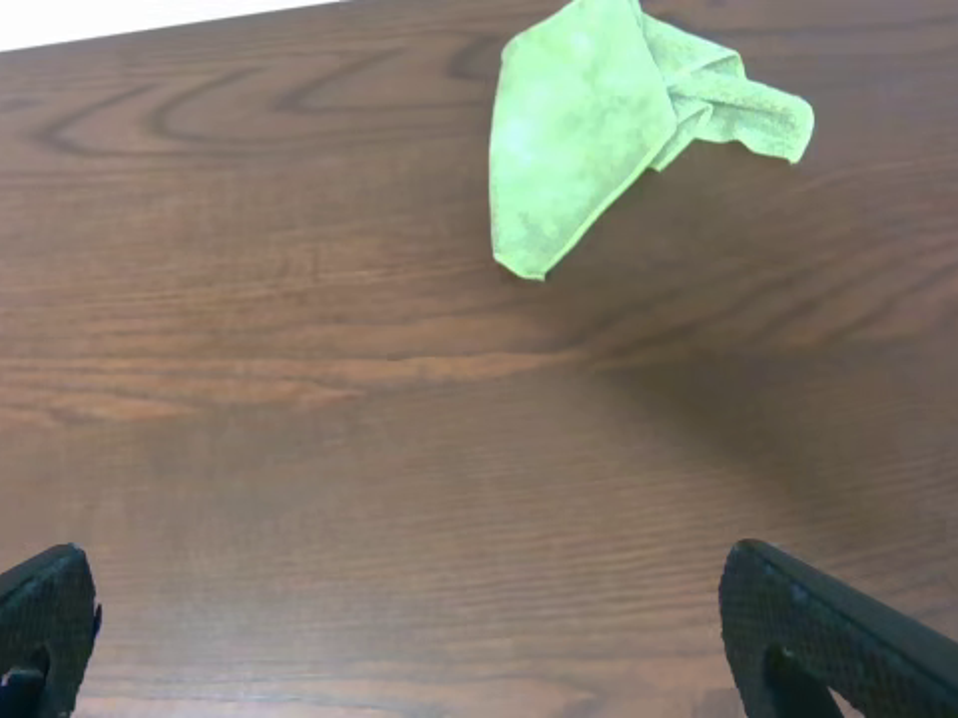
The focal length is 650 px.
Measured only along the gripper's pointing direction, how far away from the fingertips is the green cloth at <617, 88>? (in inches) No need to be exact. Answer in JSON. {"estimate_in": 15}
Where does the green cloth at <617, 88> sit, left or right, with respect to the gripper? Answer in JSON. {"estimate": "right"}
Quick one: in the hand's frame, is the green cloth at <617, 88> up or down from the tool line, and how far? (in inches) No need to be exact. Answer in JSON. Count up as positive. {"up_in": 2}
